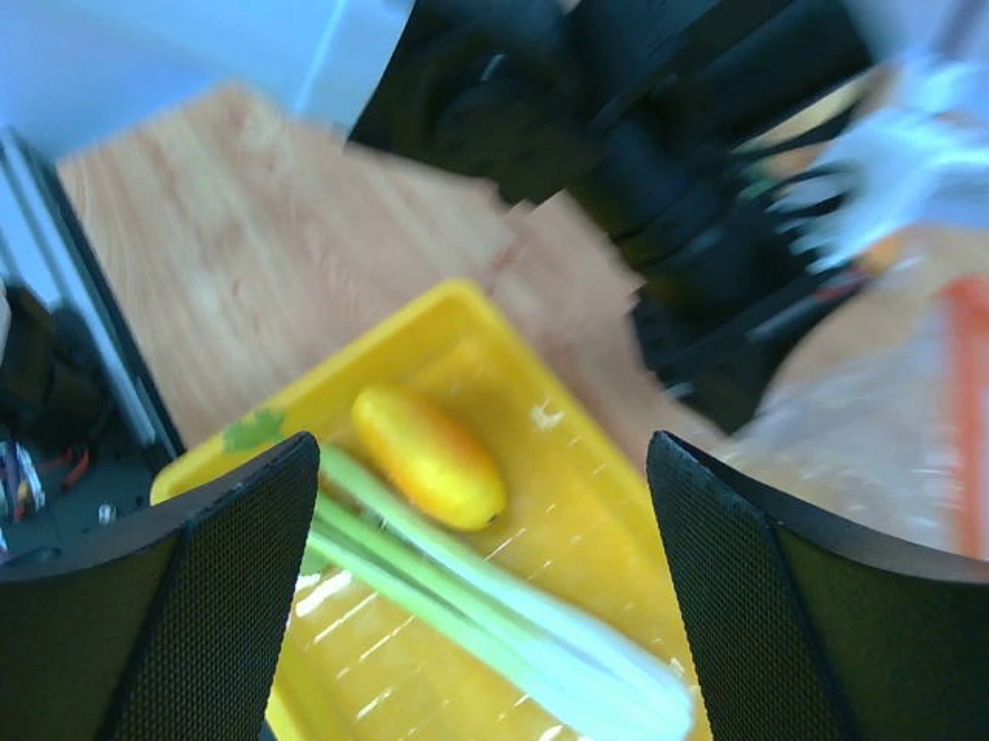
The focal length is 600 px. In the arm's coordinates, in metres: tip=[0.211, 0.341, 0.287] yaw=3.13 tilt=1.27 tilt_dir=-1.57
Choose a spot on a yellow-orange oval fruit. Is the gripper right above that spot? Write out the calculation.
Yellow-orange oval fruit: at (421, 446)
Going straight down, the gripper lands at: (500, 558)
Offset right in the picture: about -0.051 m
Offset up in the picture: about 0.065 m
Picture right, in the arm's axes = (cos(yaw), sin(yaw)) = (cos(3.13), sin(3.13)) = (-1.000, 0.012)
Picture up, in the arm's axes = (-sin(yaw), cos(yaw)) = (-0.012, -1.000)
Move = offset right * picture right + offset up * picture up = -0.051 * (-1.000, 0.012) + 0.065 * (-0.012, -1.000) = (0.050, -0.066) m
New position = tip + move = (0.211, 0.341) + (0.050, -0.066) = (0.261, 0.275) m
Length of the move = sqrt(0.050^2 + (-0.066)^2) = 0.083 m
Lined up (within 0.02 m)? 0.083 >= 0.02, so no
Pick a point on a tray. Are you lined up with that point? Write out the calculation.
Tray: at (365, 672)
Going straight down, the gripper lands at: (500, 558)
Offset right in the picture: about -0.086 m
Offset up in the picture: about -0.070 m
Picture right, in the arm's axes = (cos(yaw), sin(yaw)) = (cos(3.13), sin(3.13)) = (-1.000, 0.012)
Picture up, in the arm's axes = (-sin(yaw), cos(yaw)) = (-0.012, -1.000)
Move = offset right * picture right + offset up * picture up = -0.086 * (-1.000, 0.012) + (-0.070) * (-0.012, -1.000) = (0.087, 0.069) m
New position = tip + move = (0.211, 0.341) + (0.087, 0.069) = (0.298, 0.410) m
Length of the move = sqrt(0.087^2 + 0.069^2) = 0.111 m
Lined up (within 0.02 m)? 0.111 >= 0.02, so no
